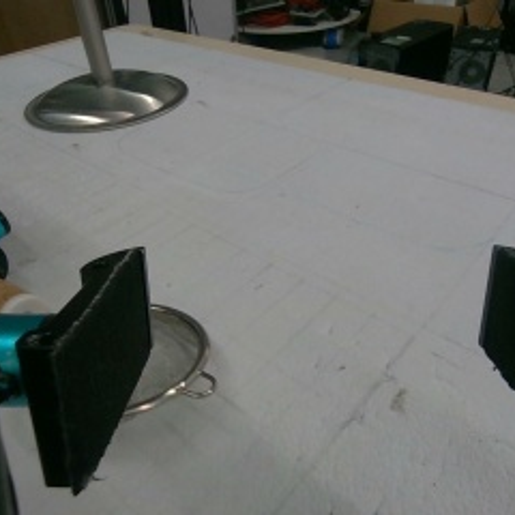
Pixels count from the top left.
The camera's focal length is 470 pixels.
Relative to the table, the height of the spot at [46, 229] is 0.00 m.
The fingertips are 0.08 m off the table.
